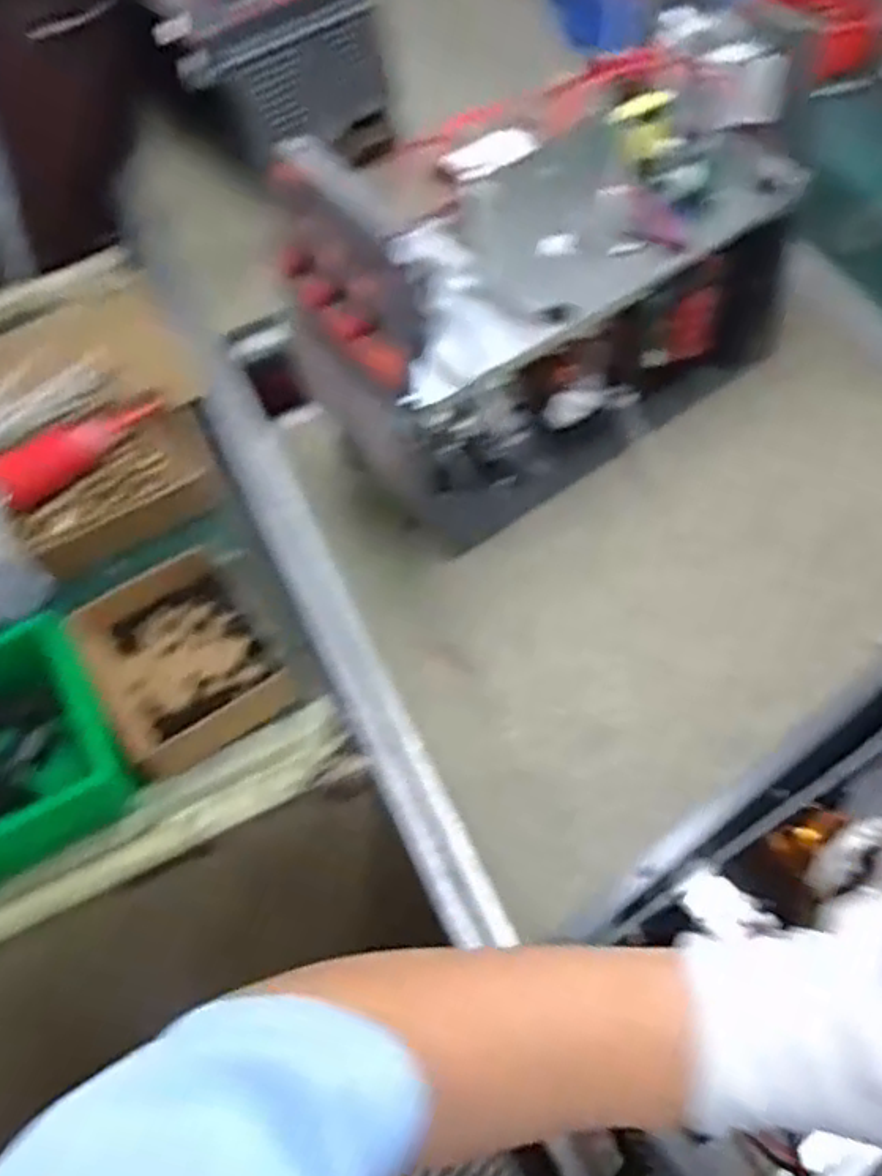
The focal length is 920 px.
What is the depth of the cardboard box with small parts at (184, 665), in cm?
79.3
